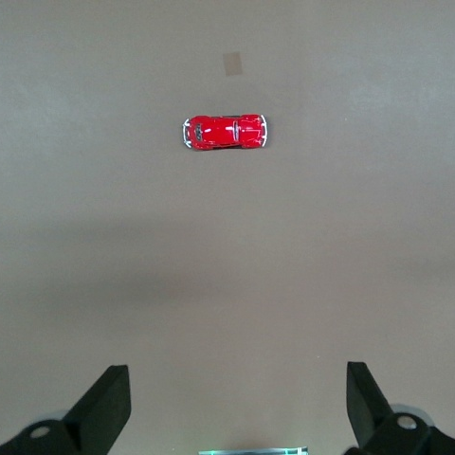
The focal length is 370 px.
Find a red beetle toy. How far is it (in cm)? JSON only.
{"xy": [224, 131], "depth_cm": 49.9}
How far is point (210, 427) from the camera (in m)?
0.633
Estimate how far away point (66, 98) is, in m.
0.506
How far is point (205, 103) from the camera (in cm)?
51.5
